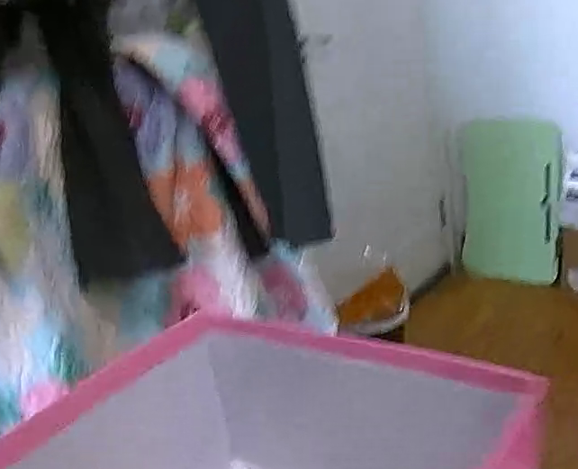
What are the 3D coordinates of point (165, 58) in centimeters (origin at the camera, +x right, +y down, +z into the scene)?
(-19.6, -28.8, 104.5)

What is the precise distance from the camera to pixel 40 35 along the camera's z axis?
968mm

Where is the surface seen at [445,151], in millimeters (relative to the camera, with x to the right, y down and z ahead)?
(580, -327, 2498)

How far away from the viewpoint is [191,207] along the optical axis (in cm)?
113.0

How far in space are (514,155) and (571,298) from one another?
1.792 feet

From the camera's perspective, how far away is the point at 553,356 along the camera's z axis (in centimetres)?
185.7

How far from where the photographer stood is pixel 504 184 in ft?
7.799

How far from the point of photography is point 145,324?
106.6cm

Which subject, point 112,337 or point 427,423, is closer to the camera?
point 427,423

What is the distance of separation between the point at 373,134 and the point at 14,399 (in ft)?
5.028

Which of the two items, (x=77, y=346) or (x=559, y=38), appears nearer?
(x=77, y=346)

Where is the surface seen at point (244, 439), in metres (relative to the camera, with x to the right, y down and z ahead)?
(-0.029, 0.127, 0.407)

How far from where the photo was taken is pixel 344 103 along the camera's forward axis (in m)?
1.996

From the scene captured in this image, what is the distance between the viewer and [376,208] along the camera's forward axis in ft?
7.134

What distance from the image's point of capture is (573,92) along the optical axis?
6.884 feet

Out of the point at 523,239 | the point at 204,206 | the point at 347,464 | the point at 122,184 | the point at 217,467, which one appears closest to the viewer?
the point at 347,464

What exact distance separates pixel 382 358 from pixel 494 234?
2.262 metres

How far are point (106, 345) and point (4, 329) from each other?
201mm

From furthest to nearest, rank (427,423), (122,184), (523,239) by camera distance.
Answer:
(523,239) > (122,184) > (427,423)

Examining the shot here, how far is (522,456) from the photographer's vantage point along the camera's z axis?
0.824 ft

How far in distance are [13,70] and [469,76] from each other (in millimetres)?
1804

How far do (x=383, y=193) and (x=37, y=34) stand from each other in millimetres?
1429
